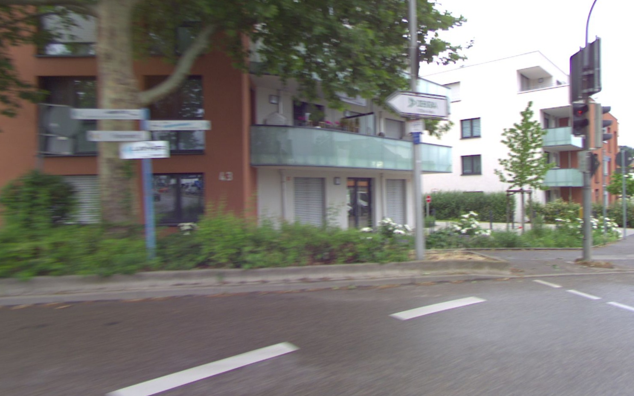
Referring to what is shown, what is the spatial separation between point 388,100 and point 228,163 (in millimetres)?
7140

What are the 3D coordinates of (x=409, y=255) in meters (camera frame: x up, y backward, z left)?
(-1.04, -7.83, -1.74)

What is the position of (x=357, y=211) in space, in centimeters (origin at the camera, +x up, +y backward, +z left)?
(-66, -2098, -205)

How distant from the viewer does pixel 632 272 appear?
712cm

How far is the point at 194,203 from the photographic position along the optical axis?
16.3 meters

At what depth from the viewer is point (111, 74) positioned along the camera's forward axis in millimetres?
7065

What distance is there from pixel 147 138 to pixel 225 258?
793 cm

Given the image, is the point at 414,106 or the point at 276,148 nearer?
the point at 414,106

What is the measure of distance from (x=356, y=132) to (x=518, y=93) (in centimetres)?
2073

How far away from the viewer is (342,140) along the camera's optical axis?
15.2 metres

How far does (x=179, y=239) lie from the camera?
7.45m

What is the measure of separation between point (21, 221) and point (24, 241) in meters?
0.65

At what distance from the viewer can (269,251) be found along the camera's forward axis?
7057 mm

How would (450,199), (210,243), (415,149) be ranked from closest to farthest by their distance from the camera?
(210,243), (415,149), (450,199)

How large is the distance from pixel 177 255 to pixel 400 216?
52.2 ft

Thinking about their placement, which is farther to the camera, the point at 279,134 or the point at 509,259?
the point at 279,134

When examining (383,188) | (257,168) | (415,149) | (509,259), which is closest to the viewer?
(509,259)

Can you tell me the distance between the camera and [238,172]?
509 inches

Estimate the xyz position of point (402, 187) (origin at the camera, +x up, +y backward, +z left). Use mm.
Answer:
(516, -21688, -4451)

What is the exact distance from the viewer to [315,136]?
47.5 feet

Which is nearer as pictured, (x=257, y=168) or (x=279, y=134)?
(x=279, y=134)

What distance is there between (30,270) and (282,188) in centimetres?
1020

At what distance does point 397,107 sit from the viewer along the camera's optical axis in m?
6.96
